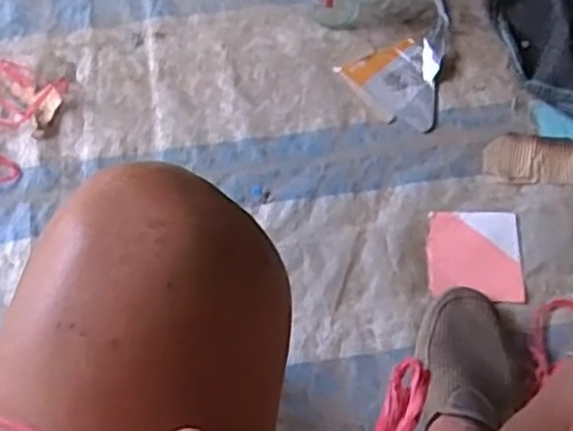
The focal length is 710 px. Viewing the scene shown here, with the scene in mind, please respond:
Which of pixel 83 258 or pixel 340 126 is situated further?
pixel 340 126

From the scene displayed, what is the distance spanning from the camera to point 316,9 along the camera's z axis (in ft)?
3.301

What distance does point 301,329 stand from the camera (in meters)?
0.794

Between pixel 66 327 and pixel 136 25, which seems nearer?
pixel 66 327

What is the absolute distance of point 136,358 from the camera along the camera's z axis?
0.248m

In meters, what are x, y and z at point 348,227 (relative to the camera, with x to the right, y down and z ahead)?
(0.074, 0.013, 0.852)

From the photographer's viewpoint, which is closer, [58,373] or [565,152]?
[58,373]

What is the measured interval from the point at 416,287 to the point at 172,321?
1.959ft

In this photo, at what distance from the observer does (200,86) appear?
0.951 metres

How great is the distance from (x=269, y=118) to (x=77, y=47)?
0.292 meters

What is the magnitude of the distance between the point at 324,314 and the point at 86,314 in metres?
0.572

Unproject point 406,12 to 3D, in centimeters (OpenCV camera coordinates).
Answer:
(17.1, -28.9, 100.7)

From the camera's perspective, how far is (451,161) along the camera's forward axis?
893 millimetres

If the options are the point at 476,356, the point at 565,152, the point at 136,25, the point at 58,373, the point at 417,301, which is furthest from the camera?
the point at 136,25

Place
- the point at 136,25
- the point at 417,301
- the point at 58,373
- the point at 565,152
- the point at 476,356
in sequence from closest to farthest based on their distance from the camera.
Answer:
the point at 58,373 < the point at 476,356 < the point at 417,301 < the point at 565,152 < the point at 136,25

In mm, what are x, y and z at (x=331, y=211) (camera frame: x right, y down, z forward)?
(54, -6, 859)

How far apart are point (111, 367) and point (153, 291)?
0.095 ft

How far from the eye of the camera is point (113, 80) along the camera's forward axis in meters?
0.956

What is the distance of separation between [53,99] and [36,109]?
25mm

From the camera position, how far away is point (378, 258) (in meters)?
0.834

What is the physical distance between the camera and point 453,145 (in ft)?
2.965

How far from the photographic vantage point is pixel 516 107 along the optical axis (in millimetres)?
924

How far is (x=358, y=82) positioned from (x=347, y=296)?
11.75 inches
